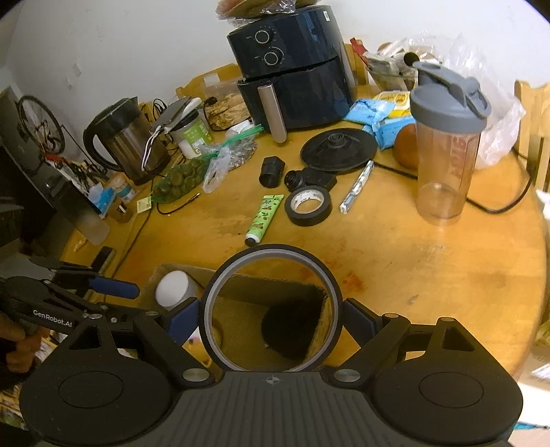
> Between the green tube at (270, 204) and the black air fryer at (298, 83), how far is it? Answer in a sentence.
That's roughly 10.9 in.
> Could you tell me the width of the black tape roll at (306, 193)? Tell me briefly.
2.8 in, roughly.
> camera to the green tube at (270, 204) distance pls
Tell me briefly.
16.6 in.
